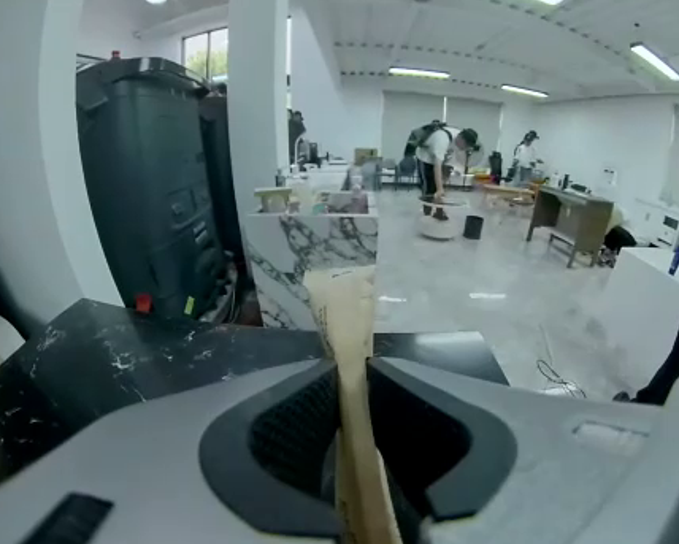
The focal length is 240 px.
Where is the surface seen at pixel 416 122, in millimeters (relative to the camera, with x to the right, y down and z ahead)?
(1699, -3291, 4500)

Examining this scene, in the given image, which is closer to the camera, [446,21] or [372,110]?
[446,21]

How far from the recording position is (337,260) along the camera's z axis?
0.829m

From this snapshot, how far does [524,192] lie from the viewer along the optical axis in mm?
3239

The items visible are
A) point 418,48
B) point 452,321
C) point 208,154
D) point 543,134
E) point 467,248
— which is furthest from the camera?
point 543,134

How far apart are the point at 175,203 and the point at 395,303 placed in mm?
1522

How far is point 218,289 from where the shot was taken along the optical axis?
1.073 metres

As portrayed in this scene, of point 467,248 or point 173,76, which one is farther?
point 467,248

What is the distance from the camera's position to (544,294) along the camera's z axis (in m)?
1.667

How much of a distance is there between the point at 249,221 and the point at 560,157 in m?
6.348

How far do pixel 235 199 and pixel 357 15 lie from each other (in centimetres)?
332.2

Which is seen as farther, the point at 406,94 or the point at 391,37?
the point at 406,94

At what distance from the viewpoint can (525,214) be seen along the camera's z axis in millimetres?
3512

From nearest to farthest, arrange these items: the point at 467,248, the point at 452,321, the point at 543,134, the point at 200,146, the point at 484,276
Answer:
the point at 200,146 < the point at 452,321 < the point at 484,276 < the point at 467,248 < the point at 543,134

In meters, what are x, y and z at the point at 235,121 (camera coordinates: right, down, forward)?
(-0.509, -0.701, 0.958)

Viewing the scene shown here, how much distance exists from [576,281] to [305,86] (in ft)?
20.845

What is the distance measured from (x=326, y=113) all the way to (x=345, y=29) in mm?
2467

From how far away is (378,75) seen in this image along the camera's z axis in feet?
14.003

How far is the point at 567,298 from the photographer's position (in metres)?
1.568

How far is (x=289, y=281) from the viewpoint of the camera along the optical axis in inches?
35.06

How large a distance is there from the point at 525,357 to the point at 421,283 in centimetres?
100.7

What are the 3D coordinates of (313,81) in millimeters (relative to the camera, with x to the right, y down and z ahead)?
(-697, -4509, 4632)

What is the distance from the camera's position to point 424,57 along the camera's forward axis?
333.8 centimetres
